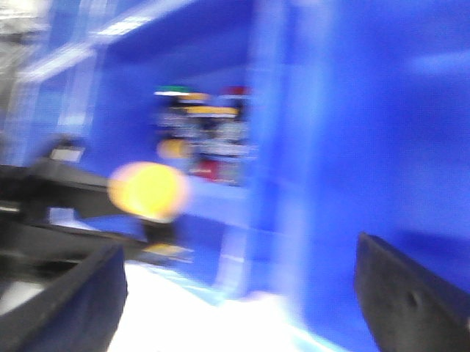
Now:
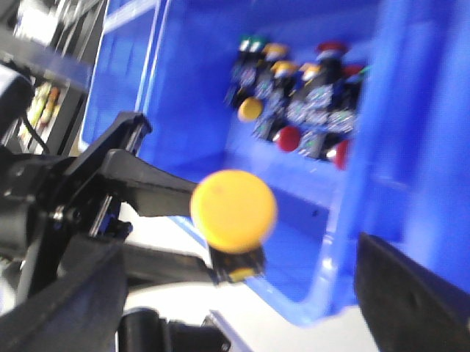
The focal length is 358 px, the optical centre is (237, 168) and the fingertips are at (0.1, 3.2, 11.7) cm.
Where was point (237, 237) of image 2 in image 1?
[161, 210]
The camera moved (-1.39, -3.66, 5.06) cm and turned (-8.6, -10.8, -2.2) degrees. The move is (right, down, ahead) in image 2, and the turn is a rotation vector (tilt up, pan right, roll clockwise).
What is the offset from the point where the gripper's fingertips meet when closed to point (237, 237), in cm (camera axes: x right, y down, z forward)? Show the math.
Match in image 1: (161, 210)
Lens distortion: small
Without the rotation = (161, 210) rotated by (8.6, 10.8, 2.2) degrees = (229, 154)
Parallax in y = 154 - 237 = -83 px
Pixels from centre = 154 - 168 = -14 px
Depth = (focal length * move down - pixels from centre * move ahead) / parallax = (358 * (-3.66) - (-14) * 5.06) / (-83) = (-1310.28 - (-70.84)) / (-83) = -1239.44 / (-83) = 14.9 cm
Right of the camera = (x - centre x) * depth / focal length = (237 - 237) * 14.9 / 358 = 0.0 cm
Down from the camera = (y - centre y) * depth / focal length = (237 - 168) * 14.9 / 358 = 2.9 cm
Offset = (right, down, depth) - fingertips = (0.0, 2.9, 14.9) - (0.1, 3.2, 11.7) = (-0.1, -0.3, 3.2) cm
Between the fingers? no
